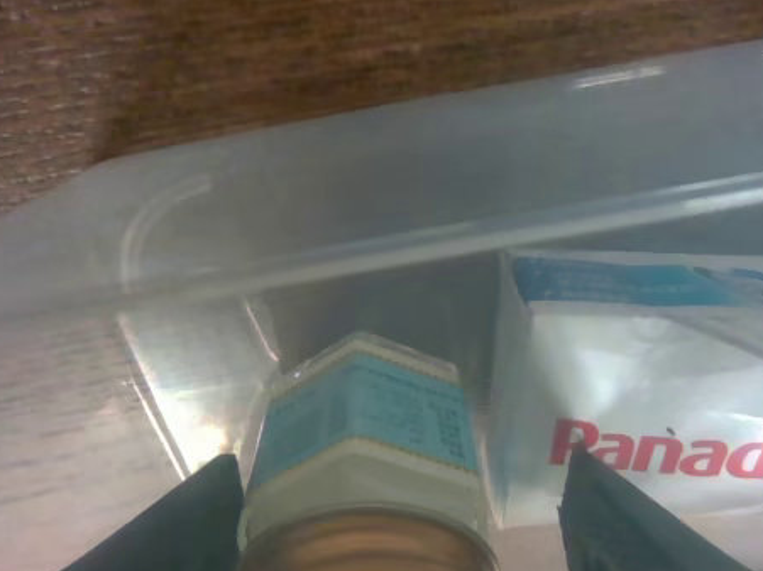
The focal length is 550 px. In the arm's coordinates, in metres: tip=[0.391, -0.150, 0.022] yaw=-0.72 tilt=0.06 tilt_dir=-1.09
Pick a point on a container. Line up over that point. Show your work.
Container: pixel (83, 340)
Where the gripper would land: (399, 372)
Error right in the image ≈ -0.067 m
Error up in the image ≈ 0.010 m
Image right, in the arm's axes = (cos(yaw), sin(yaw)) = (cos(-0.72), sin(-0.72)) = (0.752, -0.659)
Image up, in the arm's axes = (-sin(yaw), cos(yaw)) = (0.659, 0.752)
Move = error right · image right + error up · image up = -0.067 · (0.752, -0.659) + 0.010 · (0.659, 0.752) = (-0.044, 0.052) m
Target = tip + move = (0.391, -0.150) + (-0.044, 0.052) = (0.347, -0.098) m
Length of the move = √((-0.044)² + 0.052²) = 0.068 m
Lined up before the move (within 0.02 m)? 0.068 ≥ 0.02, so no
